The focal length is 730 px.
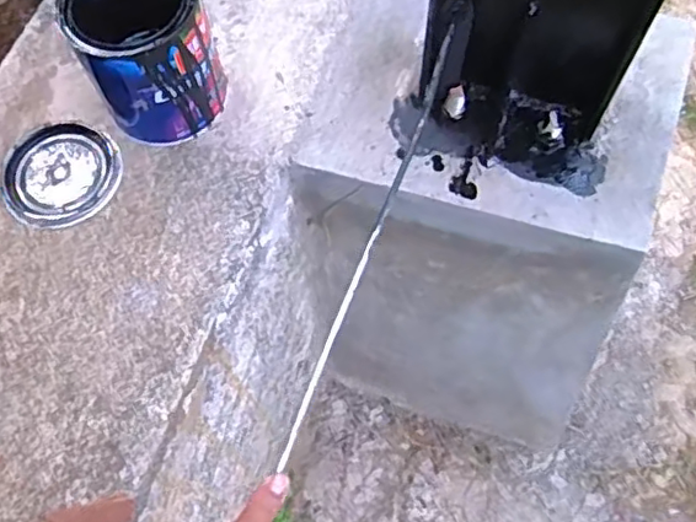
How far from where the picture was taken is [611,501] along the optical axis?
43.50 inches

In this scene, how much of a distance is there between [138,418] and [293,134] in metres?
0.272

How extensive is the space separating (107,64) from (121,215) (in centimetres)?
13.4

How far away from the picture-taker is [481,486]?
3.623ft

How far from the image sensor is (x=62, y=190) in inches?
24.68

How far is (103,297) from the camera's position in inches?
23.13

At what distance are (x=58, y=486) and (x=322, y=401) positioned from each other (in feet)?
2.003

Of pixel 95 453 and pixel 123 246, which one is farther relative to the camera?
pixel 123 246

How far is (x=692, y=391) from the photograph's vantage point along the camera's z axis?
1166 millimetres

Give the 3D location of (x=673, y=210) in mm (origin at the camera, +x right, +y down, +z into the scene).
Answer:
(562, -88, 1279)

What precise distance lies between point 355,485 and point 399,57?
0.667 metres

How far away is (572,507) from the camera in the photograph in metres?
1.100

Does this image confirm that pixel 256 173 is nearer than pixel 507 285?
Yes

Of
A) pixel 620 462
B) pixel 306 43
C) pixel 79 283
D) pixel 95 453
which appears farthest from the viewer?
pixel 620 462

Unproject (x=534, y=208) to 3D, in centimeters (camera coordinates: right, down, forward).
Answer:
(15.5, -4.4, 61.4)

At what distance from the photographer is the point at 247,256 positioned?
23.72 inches

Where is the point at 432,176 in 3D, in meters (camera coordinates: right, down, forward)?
(0.072, -0.073, 0.630)

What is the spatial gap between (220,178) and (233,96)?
8.7cm

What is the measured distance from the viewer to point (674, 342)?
1.194 metres

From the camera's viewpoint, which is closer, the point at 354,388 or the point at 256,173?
the point at 256,173

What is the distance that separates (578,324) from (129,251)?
0.431m

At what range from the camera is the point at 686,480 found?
3.647ft

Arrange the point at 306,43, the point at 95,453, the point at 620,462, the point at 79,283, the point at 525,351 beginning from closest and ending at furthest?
the point at 95,453
the point at 79,283
the point at 306,43
the point at 525,351
the point at 620,462
